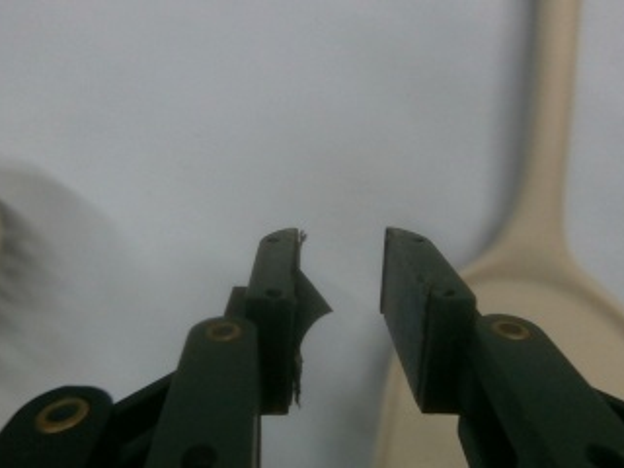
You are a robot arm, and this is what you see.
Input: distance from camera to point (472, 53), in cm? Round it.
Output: I'd say 18 cm.
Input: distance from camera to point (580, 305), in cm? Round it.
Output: I'd say 16 cm.
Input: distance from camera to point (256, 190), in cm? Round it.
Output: I'd say 17 cm.
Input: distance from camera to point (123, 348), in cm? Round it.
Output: I'd say 17 cm.
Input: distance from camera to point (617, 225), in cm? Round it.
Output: I'd say 17 cm.
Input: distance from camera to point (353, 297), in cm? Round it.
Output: I'd say 16 cm.
